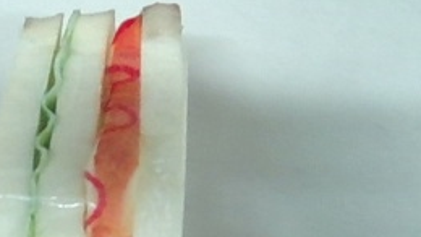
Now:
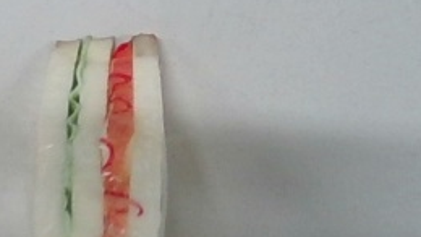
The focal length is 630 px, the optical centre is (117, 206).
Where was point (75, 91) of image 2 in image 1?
moved
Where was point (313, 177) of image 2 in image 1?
out of view
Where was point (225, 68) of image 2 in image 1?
[362, 95]
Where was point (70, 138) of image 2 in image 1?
moved
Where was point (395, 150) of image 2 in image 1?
out of view
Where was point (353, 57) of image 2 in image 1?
out of view
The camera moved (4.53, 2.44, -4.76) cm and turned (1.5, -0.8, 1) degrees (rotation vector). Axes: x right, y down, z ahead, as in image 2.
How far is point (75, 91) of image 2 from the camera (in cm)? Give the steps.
Same point in image 1: it moved, so can't triangulate
Estimated depth: about 24.7 cm
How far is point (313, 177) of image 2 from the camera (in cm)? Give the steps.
Same point in image 1: out of view, so can't triangulate
Estimated depth: about 29.5 cm
